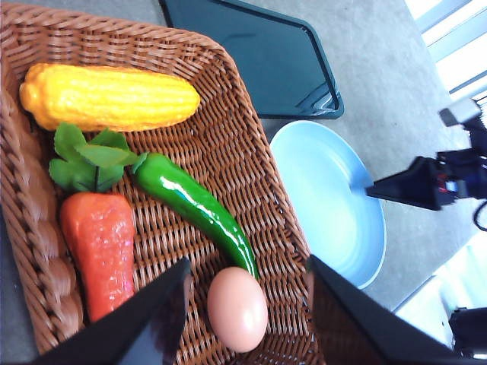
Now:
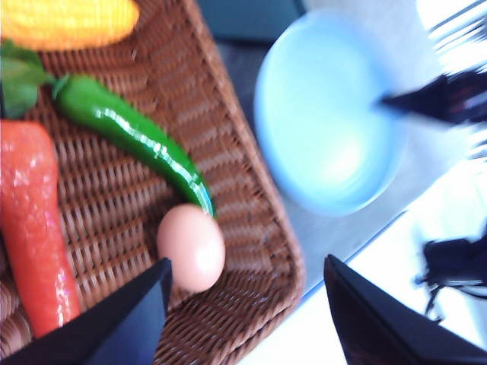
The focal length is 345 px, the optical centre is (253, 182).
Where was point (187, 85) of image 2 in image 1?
[237, 158]
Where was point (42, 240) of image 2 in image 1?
[120, 297]
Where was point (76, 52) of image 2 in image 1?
[147, 131]
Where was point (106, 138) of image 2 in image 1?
[170, 205]
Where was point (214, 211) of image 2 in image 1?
[257, 274]
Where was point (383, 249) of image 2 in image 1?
[413, 315]
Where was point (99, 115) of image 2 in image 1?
[167, 187]
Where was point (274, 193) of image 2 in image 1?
hidden
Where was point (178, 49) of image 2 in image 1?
[231, 128]
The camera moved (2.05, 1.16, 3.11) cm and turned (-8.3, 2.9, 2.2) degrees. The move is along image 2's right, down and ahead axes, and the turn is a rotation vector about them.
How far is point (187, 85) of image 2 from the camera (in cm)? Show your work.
Same point in image 1: (237, 158)
Lens distortion: small
With the camera's turn undone = (237, 158) rotated by (8.3, -2.9, -2.2) degrees = (217, 108)
Parallax in x = 217 - 187 = 30 px
Pixels from centre = 217 - 253 = -36 px
Depth = (focal length * move right - pixels from centre * move ahead) / parallax = (345 * 2.05 - (-36) * 3.11) / 30 = (707.25 - (-111.96)) / 30 = 819.21 / 30 = 27.3 cm
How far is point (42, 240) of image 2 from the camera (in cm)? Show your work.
Same point in image 1: (120, 297)
Lens distortion: small
With the camera's turn undone = (120, 297) rotated by (8.3, -2.9, -2.2) degrees = (109, 251)
Parallax in x = 109 - 42 = 67 px
Pixels from centre = 109 - 253 = -144 px
Depth = (focal length * move right - pixels from centre * move ahead) / parallax = (345 * 2.05 - (-144) * 3.11) / 67 = (707.25 - (-447.84)) / 67 = 1155.09 / 67 = 17.2 cm
